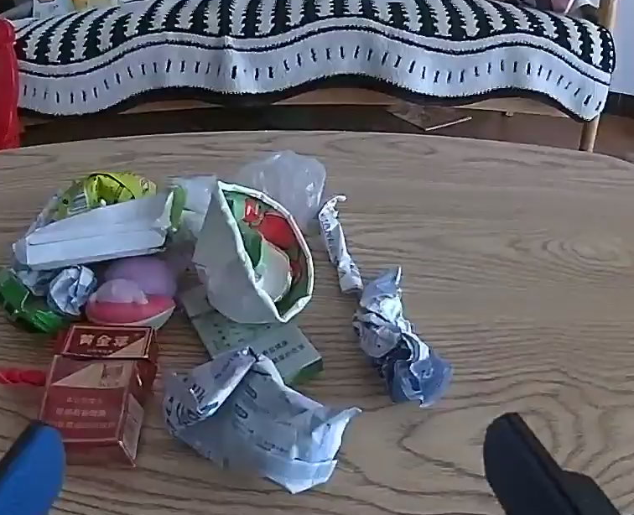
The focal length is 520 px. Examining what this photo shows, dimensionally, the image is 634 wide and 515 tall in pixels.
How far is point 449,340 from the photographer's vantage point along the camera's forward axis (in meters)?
0.326

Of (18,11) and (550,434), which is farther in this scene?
(18,11)

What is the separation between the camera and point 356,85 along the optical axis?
1.067m

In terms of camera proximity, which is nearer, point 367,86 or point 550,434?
point 550,434

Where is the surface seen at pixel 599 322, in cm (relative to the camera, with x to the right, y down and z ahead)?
(21.0, 4.5, 33.8)

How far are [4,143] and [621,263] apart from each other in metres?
1.148

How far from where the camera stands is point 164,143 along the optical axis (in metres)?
0.557

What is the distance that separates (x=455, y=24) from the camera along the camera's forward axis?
1014 millimetres

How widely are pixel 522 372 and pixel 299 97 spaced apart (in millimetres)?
925

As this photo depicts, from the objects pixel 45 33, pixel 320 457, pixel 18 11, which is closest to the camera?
pixel 320 457

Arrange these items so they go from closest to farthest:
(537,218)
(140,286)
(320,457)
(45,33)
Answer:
(320,457) → (140,286) → (537,218) → (45,33)

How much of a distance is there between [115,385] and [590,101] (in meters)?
1.210

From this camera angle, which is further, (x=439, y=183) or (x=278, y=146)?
(x=278, y=146)

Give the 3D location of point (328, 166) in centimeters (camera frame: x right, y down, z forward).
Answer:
(1.2, -9.0, 50.7)

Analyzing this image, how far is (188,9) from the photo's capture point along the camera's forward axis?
1052mm

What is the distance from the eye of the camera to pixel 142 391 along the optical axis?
0.278 m

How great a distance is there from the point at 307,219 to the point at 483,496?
0.247 meters

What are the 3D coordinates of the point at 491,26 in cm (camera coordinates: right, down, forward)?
(39.1, -51.0, 101.3)

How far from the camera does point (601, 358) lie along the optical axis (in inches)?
12.22

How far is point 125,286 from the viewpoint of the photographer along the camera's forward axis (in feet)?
1.005

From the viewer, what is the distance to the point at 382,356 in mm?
290

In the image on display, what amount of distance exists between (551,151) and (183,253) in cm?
44.1

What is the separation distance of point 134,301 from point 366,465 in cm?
16.8
